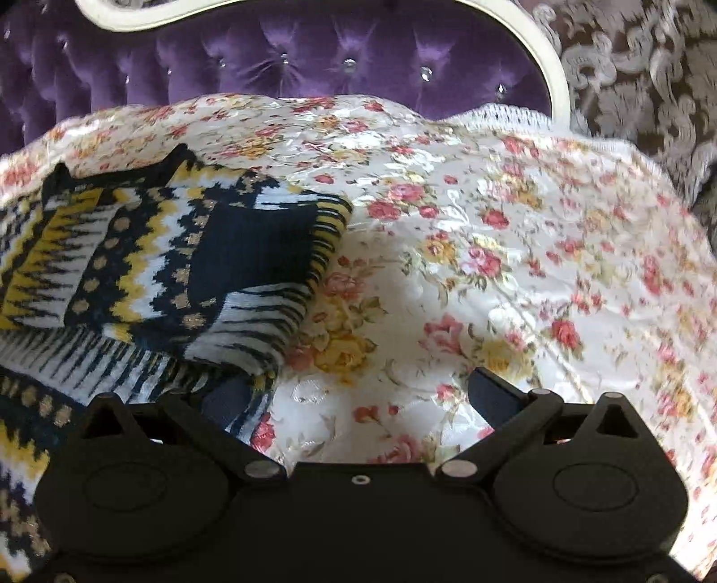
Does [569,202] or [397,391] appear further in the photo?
[569,202]

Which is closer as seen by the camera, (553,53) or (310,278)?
(310,278)

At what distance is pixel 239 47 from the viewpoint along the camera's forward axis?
0.33m

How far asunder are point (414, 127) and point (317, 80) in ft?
0.50

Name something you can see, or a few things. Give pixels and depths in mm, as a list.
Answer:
- sweater (179,260): 160 mm

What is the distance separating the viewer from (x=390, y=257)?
0.654ft

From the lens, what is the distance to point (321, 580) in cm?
3.3

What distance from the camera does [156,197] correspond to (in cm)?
19.4

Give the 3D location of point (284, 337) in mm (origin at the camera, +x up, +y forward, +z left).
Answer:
(-18, 140, 33)

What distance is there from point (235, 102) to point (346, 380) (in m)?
0.36

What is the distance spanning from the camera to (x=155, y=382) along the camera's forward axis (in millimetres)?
126

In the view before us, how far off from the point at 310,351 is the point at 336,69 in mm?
360

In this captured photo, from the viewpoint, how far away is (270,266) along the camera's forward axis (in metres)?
0.16

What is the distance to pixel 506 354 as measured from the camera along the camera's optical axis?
16.4cm

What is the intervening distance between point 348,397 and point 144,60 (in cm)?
56.1

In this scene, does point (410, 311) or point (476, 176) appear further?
point (476, 176)

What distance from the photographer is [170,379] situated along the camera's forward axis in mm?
128

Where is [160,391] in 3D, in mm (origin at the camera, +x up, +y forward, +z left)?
(-43, 124, 90)
